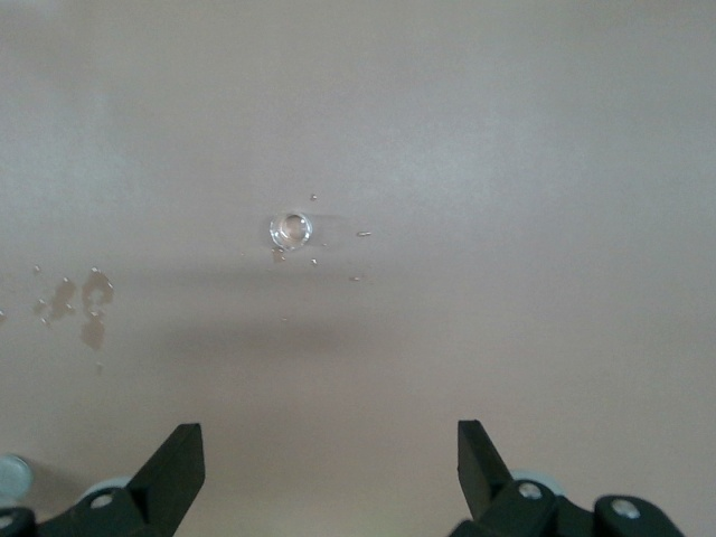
So how far away from us is the spot at column 684, row 322 in this picture? (in cm)
63.3
The spot at column 41, row 415 to the spot at column 373, row 170, how far? (in cm)
62.9
How far is the spot at column 417, row 289 away from the spot at column 300, row 194? (in cm)
21.7
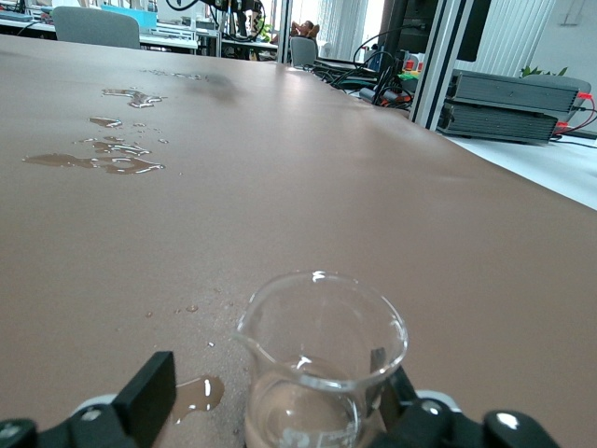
So how far away from us is the pouring lip seen at column 245, row 332 in this picture? (in cm)
17.9
The spot at column 111, row 34 to the pouring lip seen at column 245, row 332, how far? (in cm)
260.2
How far is the spot at column 173, row 245 away from the small puddle seen at column 198, row 393? (in cm)
11.9
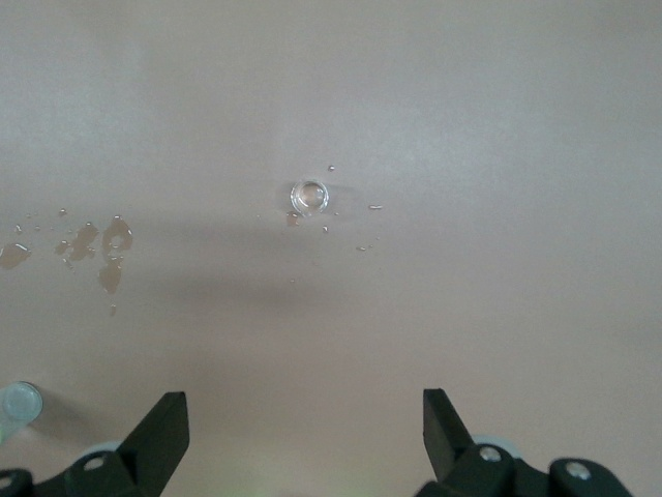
So how far away from us is the spot at column 226, row 393 in this picture? (in cm)
66.2
The spot at column 226, row 393 to the cup seen at column 308, row 196, how far? (in cm)
35.4
How far is the spot at column 35, row 208 away from the spot at column 226, row 247? (in cm)
30.3
